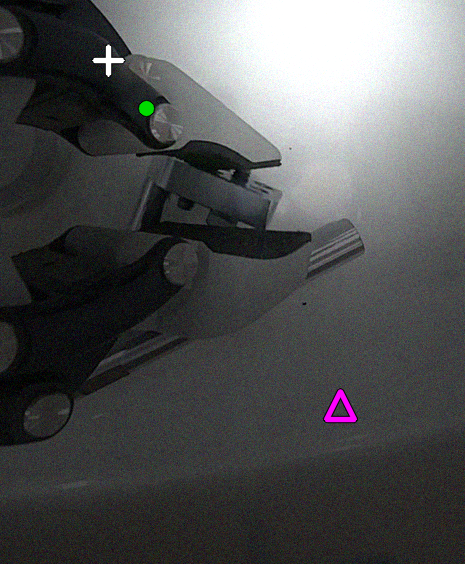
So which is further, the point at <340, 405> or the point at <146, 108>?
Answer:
From the camera's viewpoint, the farther of the point at <340, 405> and the point at <146, 108> is the point at <340, 405>.
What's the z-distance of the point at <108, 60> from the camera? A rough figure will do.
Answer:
The camera is separated from the point at <108, 60> by 7 cm.
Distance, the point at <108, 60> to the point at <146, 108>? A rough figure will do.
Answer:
Measured point to point, the point at <108, 60> and the point at <146, 108> are 1 cm apart.
